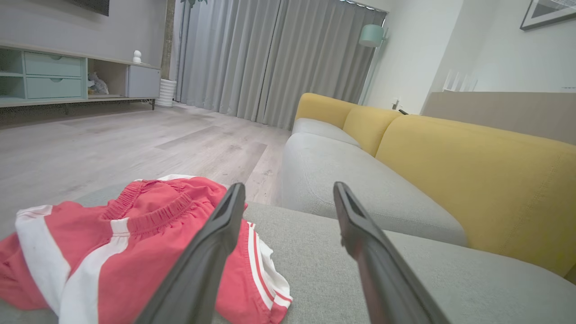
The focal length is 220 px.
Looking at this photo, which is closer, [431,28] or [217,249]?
[217,249]

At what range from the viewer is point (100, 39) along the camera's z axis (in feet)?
6.662

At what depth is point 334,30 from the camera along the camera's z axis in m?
3.257

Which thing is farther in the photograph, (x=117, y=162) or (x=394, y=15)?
(x=394, y=15)

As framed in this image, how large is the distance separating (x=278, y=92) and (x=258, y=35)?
88.3 centimetres

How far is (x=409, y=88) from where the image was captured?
2017 millimetres

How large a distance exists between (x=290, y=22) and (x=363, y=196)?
135.87 inches

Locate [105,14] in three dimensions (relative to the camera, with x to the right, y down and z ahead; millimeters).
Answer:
(-1672, -1448, 1909)

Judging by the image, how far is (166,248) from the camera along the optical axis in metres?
0.184

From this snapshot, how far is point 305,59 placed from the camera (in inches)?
133.53

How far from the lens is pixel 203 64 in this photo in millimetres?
3444

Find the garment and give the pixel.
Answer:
[135,243]

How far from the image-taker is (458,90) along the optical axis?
1616 mm

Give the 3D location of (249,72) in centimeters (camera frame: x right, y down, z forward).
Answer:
(-60.0, -157.2, 346.8)

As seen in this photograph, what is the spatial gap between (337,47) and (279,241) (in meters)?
3.684

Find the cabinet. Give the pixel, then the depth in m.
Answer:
[54,65], 1.390 m

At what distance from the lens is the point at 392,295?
5.7 cm

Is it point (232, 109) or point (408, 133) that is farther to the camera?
point (232, 109)

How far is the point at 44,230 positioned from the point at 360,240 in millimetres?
280
